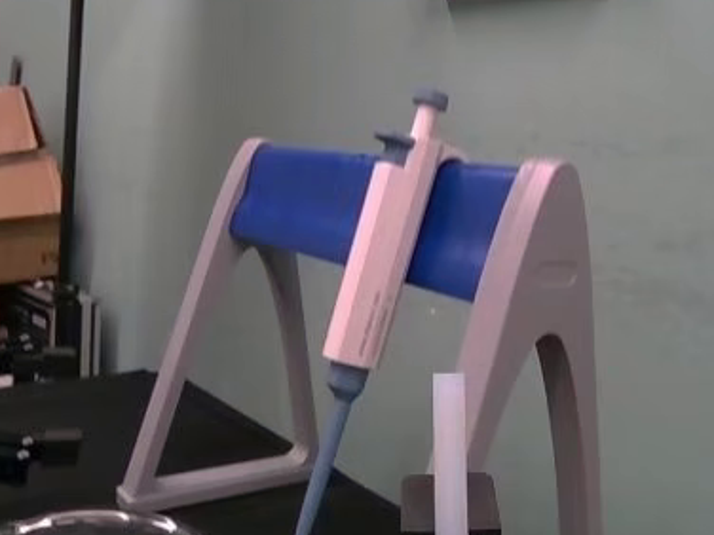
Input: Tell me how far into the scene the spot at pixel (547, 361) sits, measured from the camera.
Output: 0.365 m
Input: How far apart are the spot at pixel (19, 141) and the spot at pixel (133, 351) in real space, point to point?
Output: 0.572 m
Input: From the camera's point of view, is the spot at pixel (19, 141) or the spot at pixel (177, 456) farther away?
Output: the spot at pixel (19, 141)
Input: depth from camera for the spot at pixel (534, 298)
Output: 0.331 m
